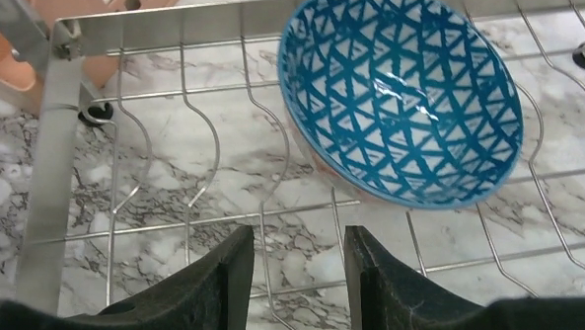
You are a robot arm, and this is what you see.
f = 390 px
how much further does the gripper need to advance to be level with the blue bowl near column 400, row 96 0.097 m
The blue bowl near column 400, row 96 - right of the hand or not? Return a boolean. true
